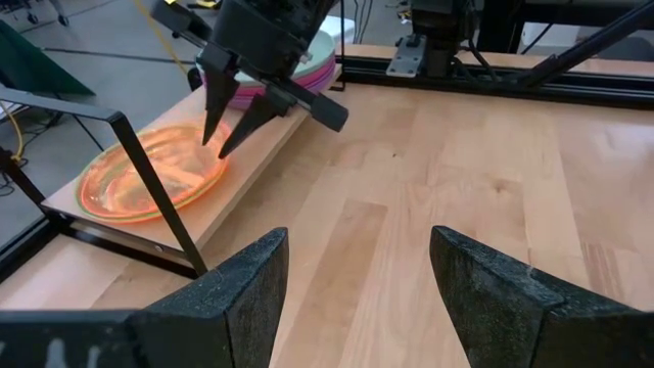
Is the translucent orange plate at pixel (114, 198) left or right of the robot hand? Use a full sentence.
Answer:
Relative to my fingers, the translucent orange plate at pixel (114, 198) is on my left.
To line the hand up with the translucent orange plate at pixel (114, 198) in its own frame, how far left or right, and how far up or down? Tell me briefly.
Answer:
Go 0.230 m left and 0.070 m down.
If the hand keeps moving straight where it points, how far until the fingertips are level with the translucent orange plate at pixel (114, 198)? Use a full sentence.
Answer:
The translucent orange plate at pixel (114, 198) lies ahead of the gripper tips, along the gripper axis, by 0.214 m.
